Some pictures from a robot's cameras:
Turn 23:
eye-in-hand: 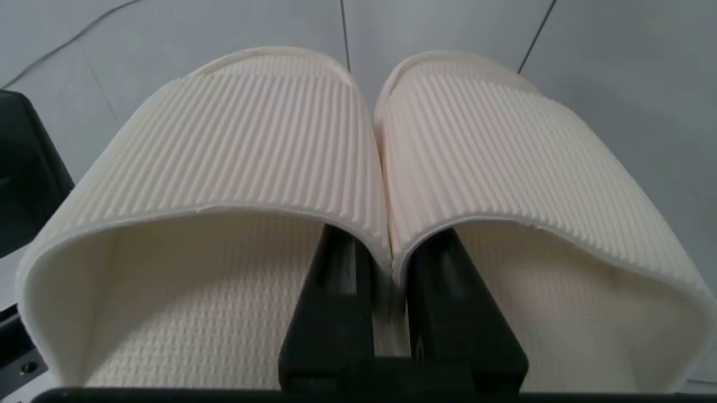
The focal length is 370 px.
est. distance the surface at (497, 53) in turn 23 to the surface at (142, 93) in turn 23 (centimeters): 108
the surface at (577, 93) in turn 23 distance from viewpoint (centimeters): 25
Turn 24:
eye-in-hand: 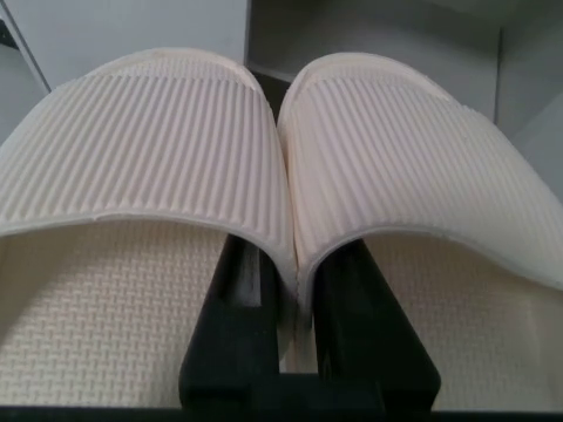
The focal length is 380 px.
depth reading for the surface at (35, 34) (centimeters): 37
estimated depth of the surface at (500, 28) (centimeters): 52
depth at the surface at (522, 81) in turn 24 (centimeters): 41
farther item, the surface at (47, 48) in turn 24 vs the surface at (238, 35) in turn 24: surface at (47, 48) in turn 24
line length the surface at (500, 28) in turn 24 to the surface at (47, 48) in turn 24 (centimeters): 56
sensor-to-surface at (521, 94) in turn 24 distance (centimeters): 41
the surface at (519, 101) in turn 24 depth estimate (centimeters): 41
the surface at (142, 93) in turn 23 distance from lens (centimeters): 106
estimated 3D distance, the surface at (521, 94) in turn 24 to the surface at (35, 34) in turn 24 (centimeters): 51
